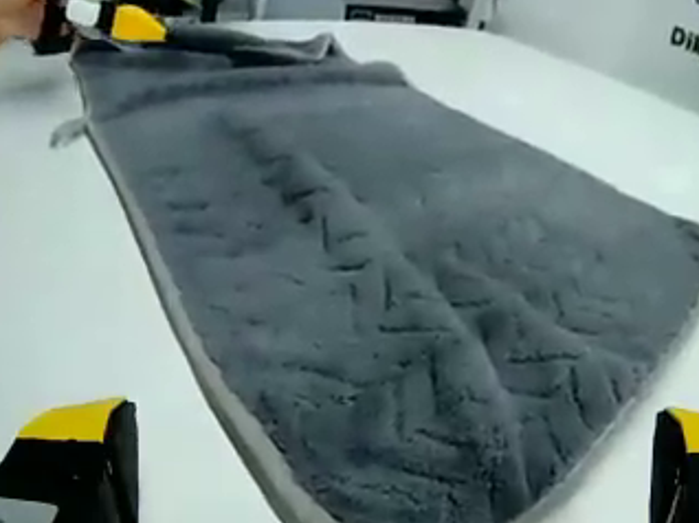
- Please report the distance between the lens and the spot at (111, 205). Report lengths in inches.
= 9.2
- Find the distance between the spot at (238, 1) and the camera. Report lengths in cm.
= 242.2
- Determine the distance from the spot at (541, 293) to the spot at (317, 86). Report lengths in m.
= 0.317
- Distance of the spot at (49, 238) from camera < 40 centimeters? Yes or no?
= yes
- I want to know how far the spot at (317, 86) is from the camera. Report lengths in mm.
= 430
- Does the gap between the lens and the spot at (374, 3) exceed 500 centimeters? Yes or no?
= no
